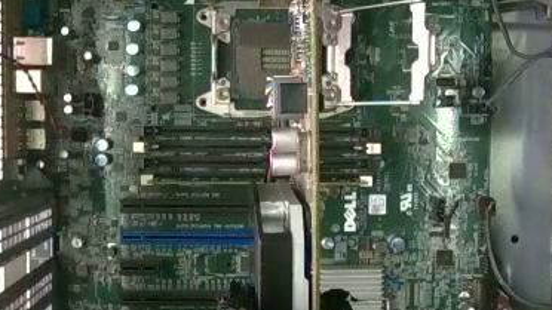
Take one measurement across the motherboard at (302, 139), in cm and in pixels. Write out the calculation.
Real span ≈ 30.1 cm
Endpoints: (23, 144), (488, 137)
Span in the image = √((488 − 23)² + (144 − 137)²) = 465 px
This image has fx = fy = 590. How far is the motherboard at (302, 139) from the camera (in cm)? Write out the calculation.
Depth = focal length × real span ÷ span in the image = 590 × 30.1 ÷ 465 = 38.2 cm
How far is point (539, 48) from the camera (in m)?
0.40
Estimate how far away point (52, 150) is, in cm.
38.1
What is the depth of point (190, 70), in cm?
38.2
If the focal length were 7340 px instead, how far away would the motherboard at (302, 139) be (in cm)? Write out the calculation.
Depth = focal length × real span ÷ span in the image = 7340 × 30.1 ÷ 465 = 475.1 cm
